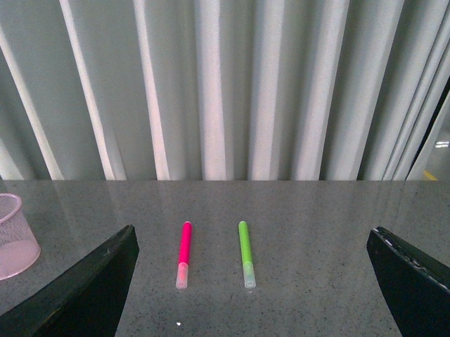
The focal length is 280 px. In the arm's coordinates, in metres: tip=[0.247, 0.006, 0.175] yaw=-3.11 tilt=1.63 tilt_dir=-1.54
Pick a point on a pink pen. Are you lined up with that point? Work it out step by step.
Pink pen: at (184, 251)
Going straight down, the gripper lands: below the image
Offset right in the image ~ -0.081 m
Offset up in the image ~ 0.262 m
Image right, in the arm's axes = (cos(yaw), sin(yaw)) = (cos(-3.11), sin(-3.11)) = (-1.000, -0.032)
Image up, in the arm's axes = (-sin(yaw), cos(yaw)) = (0.032, -1.000)
Move = offset right * image right + offset up * image up = -0.081 * (-1.000, -0.032) + 0.262 * (0.032, -1.000) = (0.089, -0.259) m
Target = tip + move = (0.247, 0.006) + (0.089, -0.259) = (0.336, -0.253) m
Length of the move = sqrt(0.089**2 + (-0.259)**2) = 0.274 m
Lined up (within 0.02 m)? 0.274 >= 0.02, so no
